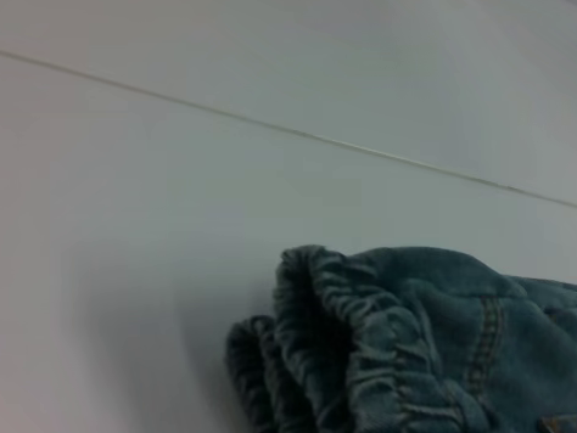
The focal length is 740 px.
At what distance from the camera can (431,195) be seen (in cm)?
43.8

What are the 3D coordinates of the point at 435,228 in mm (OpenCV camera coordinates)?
(80, 6, 409)

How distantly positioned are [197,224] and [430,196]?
6.90 inches

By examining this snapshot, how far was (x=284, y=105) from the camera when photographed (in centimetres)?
43.2

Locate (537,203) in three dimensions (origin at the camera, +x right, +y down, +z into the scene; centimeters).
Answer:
(16.7, -0.8, 50.6)

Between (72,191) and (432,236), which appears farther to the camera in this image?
(432,236)

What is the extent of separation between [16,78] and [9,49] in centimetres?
2.3

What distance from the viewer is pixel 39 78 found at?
1.095ft

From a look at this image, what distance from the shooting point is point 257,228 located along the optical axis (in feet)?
1.08

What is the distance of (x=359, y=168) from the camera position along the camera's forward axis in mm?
419

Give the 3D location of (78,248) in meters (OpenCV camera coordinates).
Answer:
(-0.076, 0.012, 0.266)

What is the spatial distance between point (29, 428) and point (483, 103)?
0.48m

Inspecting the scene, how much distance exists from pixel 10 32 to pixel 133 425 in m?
0.21

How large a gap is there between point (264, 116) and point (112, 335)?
7.74 inches

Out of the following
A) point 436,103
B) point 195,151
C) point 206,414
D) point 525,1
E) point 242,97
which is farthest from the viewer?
point 525,1

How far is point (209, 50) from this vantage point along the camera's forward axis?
0.44 metres

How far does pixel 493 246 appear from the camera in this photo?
0.43 metres

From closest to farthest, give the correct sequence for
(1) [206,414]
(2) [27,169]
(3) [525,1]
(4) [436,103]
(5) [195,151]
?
(1) [206,414], (2) [27,169], (5) [195,151], (4) [436,103], (3) [525,1]

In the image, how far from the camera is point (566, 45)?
0.91 meters

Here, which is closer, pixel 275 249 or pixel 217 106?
pixel 275 249

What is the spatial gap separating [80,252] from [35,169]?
45 millimetres

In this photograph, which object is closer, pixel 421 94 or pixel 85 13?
pixel 85 13

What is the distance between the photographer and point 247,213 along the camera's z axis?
0.33 metres
